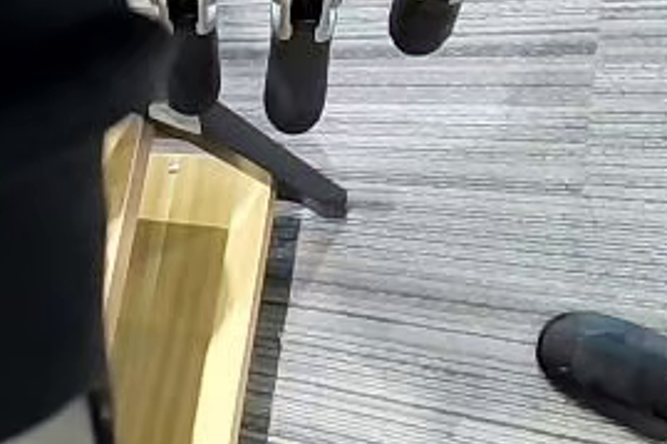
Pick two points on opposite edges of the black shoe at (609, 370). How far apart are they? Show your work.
Physical size ≈ 6.4 cm
Endpoints: (594, 410), (629, 322)
Size in the image = √((629 − 594)² + (410 − 322)²) = 95 px
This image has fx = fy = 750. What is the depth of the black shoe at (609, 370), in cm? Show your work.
Distance = focal length × physical size ÷ size in the image = 750 × 6.4 ÷ 95 = 50.5 cm
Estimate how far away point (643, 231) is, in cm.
52.9
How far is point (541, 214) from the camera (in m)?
0.563
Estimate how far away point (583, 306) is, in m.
0.536
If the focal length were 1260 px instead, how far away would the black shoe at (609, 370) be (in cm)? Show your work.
Distance = focal length × physical size ÷ size in the image = 1260 × 6.4 ÷ 95 = 84.9 cm
